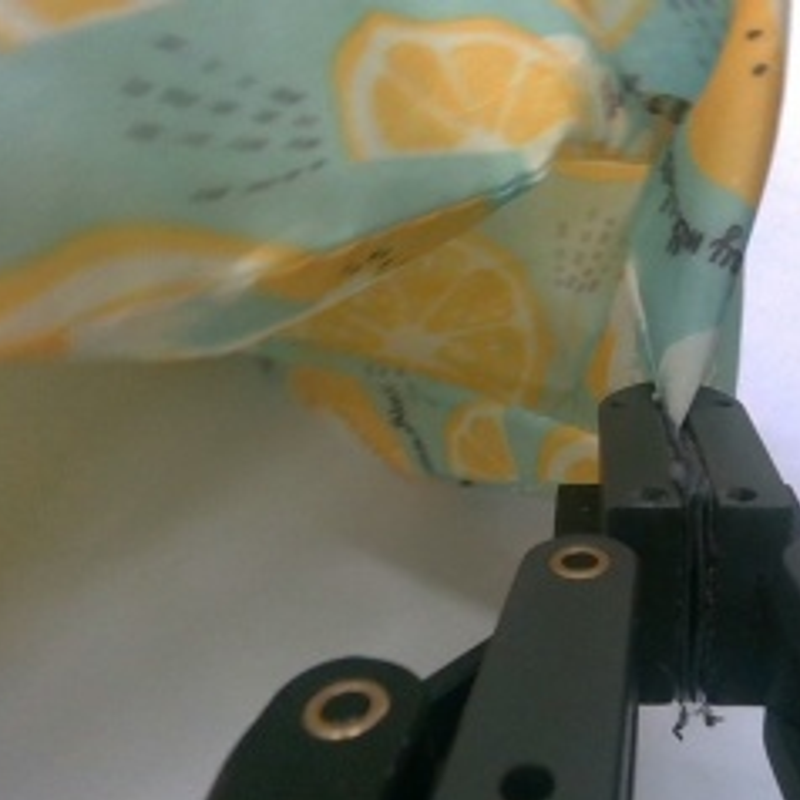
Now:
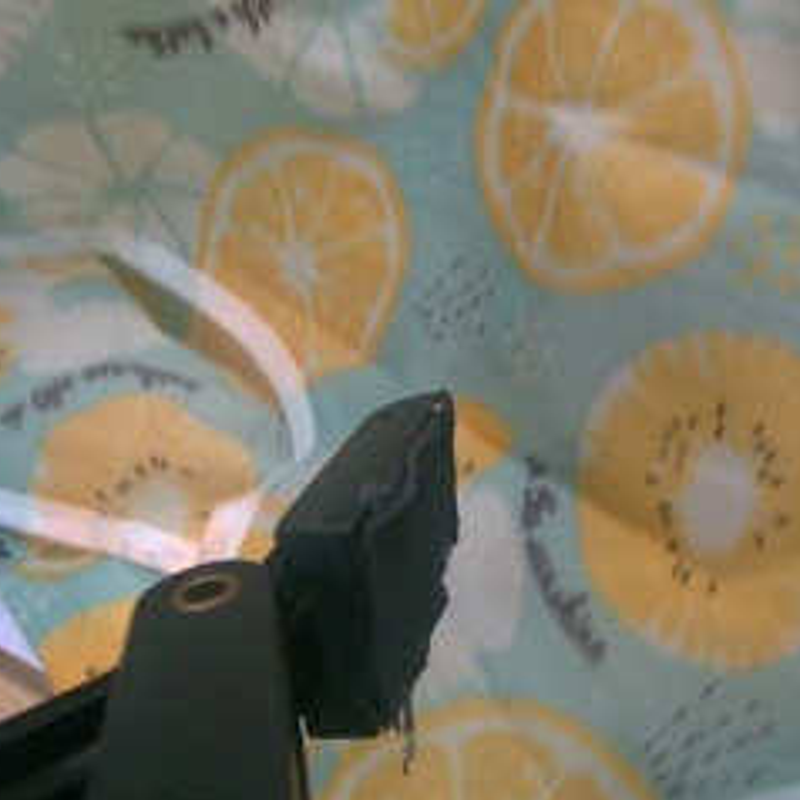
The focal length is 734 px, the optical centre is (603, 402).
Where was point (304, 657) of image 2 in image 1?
on the gripper
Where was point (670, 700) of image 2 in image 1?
out of view
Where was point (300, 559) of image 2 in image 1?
on the gripper
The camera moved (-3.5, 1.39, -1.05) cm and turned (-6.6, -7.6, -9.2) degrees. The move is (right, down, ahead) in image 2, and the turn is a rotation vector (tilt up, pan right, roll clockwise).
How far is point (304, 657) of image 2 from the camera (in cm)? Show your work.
In image 1: it moves with the camera, so can't triangulate
Estimated depth ≈ 6.8 cm
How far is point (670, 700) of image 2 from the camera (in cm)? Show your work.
In image 1: out of view, so can't triangulate
Estimated depth ≈ 10.7 cm
